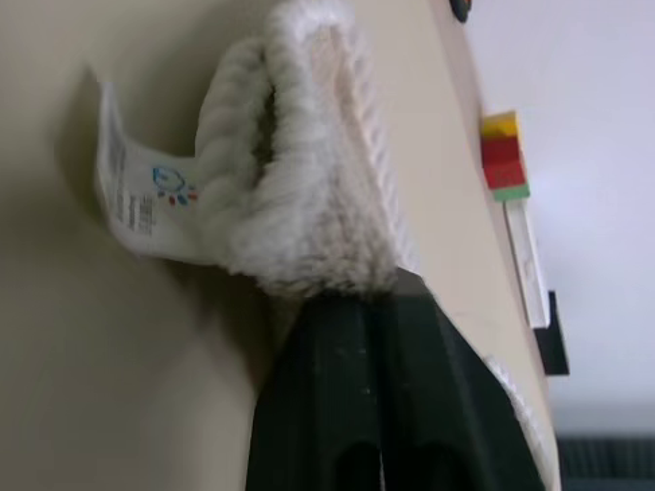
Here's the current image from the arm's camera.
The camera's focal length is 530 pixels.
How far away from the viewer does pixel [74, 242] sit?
7.0 cm
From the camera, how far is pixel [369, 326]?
7.2 cm
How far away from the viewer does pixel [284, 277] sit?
7.3 cm
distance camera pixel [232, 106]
8.5 cm
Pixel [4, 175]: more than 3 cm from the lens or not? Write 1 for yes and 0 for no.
1
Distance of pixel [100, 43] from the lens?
8.1 cm
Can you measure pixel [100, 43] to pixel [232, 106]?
2.2 cm
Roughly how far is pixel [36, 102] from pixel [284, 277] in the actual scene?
4.1 cm
